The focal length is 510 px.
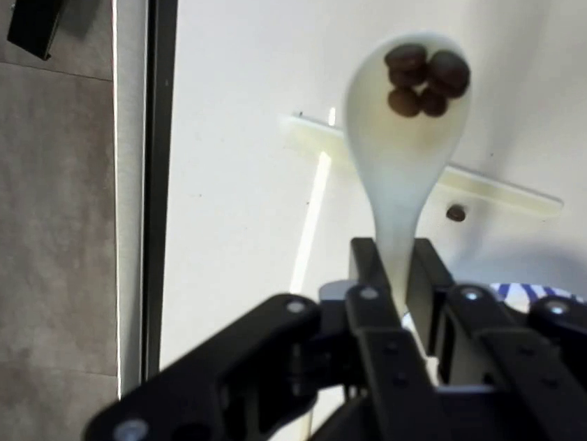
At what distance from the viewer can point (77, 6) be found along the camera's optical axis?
102.6cm

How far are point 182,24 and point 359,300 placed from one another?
6.16 inches

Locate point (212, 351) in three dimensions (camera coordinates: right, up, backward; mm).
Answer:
(-16, -27, -104)

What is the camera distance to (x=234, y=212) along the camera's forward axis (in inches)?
10.59

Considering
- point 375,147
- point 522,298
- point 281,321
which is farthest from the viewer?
point 522,298

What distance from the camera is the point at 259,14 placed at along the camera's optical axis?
21.9 cm

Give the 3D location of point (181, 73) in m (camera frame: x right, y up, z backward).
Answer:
(-0.051, 0.067, -0.233)

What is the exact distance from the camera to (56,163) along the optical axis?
1206 millimetres

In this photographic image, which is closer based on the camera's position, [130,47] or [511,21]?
[511,21]

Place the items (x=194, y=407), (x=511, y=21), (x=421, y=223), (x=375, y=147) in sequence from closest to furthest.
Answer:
(x=194, y=407) → (x=375, y=147) → (x=511, y=21) → (x=421, y=223)

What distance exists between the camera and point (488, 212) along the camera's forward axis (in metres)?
0.264

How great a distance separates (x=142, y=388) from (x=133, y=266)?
273mm

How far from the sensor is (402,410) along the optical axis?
0.080 m

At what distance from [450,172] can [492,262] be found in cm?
6.3

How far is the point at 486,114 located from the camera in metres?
0.238

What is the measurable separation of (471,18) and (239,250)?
0.524 ft

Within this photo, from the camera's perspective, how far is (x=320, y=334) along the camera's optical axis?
119mm

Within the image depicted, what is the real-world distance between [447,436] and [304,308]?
50 millimetres

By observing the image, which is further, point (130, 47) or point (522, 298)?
point (130, 47)

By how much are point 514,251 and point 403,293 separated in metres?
0.137

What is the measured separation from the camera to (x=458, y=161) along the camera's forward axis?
25.1cm

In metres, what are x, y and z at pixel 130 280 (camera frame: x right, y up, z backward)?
(-0.115, -0.042, -0.359)

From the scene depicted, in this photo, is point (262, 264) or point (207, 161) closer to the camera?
point (207, 161)
